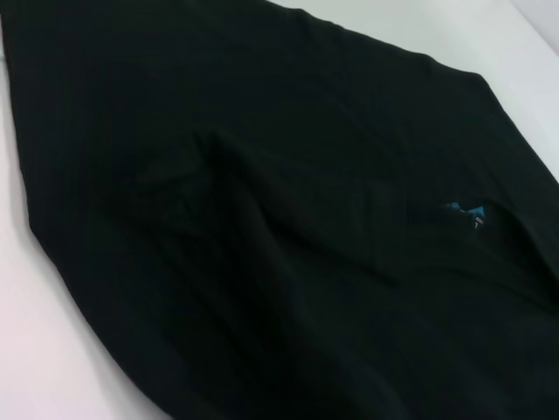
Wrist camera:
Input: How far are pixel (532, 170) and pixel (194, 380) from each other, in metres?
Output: About 0.43 metres, straight-line.
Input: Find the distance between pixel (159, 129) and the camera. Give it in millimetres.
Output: 289 millimetres, roughly.
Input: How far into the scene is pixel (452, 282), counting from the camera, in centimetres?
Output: I'd estimate 34 centimetres.
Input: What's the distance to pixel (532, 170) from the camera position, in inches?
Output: 20 inches, roughly.
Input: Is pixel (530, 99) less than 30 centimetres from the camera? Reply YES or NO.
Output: NO.
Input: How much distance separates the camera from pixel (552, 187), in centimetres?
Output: Around 51 centimetres.
